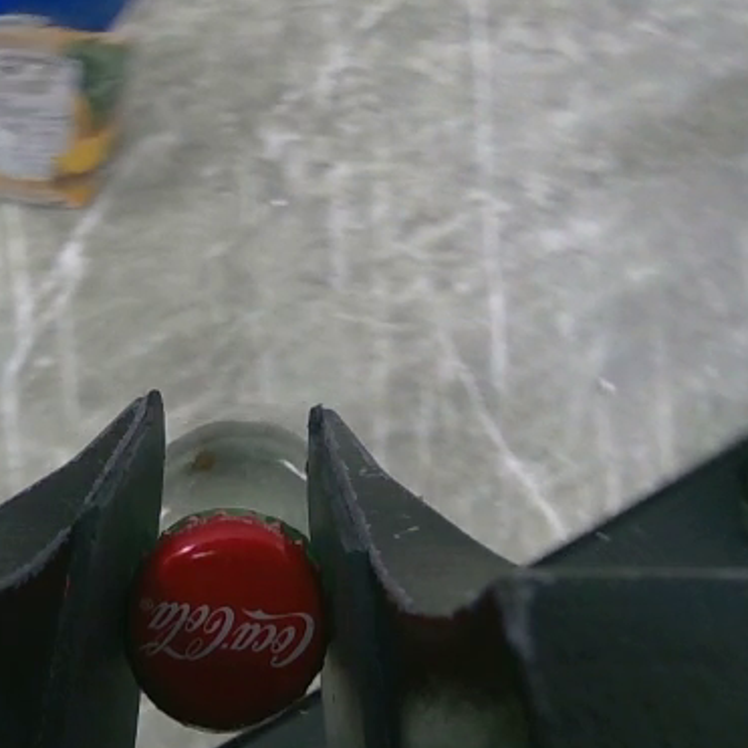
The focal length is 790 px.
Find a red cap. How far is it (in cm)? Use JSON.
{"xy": [224, 609], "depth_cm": 10.0}
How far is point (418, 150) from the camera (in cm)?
48.8
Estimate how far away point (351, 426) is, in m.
0.45
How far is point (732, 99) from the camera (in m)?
0.58
